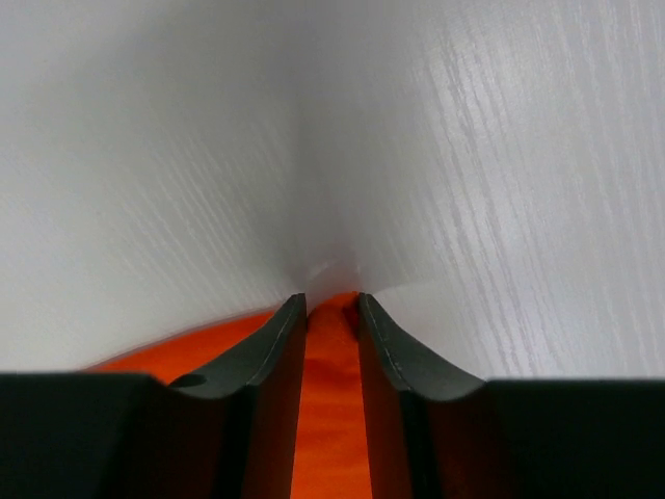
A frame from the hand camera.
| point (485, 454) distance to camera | 1.3 inches |
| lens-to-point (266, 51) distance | 4.8 inches |
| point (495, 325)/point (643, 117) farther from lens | point (495, 325) |
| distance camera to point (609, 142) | 4.9 inches |
